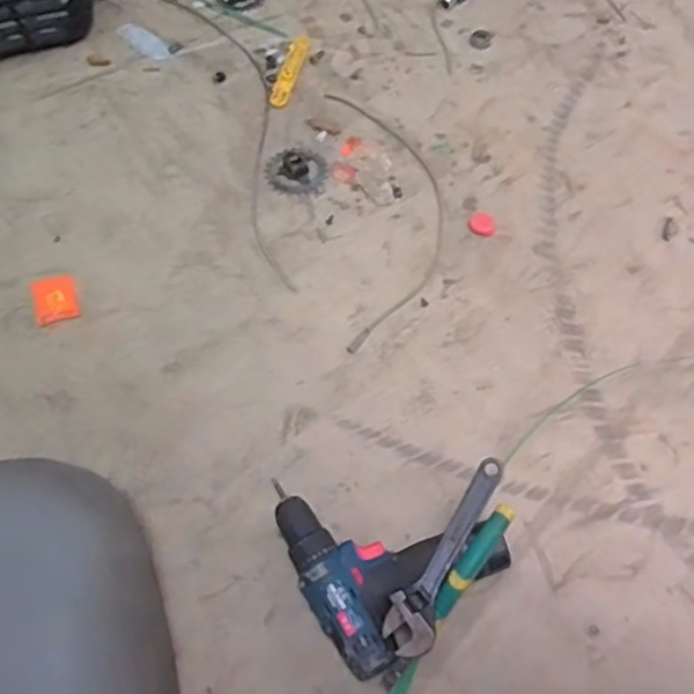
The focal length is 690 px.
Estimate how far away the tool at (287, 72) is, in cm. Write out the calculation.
Edge pixels: (305, 36), (274, 108)
Physical size across the line of sight: about 12.0 cm
Apparent size = sqrt((305 - 274)^2 + (108 - 36)^2) = 78 px
Distance = focal length * physical size / apparent size = 690 * 12.0 / 78 = 106.2 cm
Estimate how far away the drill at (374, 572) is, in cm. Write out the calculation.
Edge pixels: (274, 508), (507, 568)
Physical size across the line of sight: about 24.0 cm
Apparent size = sqrt((507 - 274)^2 + (568 - 508)^2) = 241 px
Distance = focal length * physical size / apparent size = 690 * 24.0 / 241 = 68.7 cm
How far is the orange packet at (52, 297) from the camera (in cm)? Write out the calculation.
Edge pixels: (51, 277), (59, 322)
Physical size across the line of sight: about 5.7 cm
Apparent size = sqrt((59 - 51)^2 + (322 - 277)^2) = 46 px
Distance = focal length * physical size / apparent size = 690 * 5.7 / 46 = 85.5 cm
